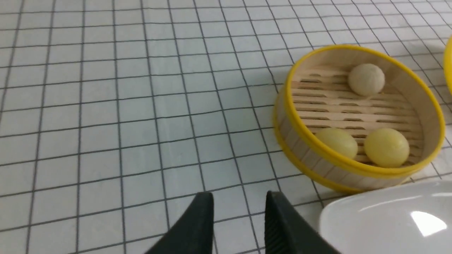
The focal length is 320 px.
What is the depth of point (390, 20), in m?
0.663
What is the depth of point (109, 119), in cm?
43.7
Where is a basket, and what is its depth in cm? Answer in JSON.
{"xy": [339, 170], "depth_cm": 39.0}
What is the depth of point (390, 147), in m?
0.398
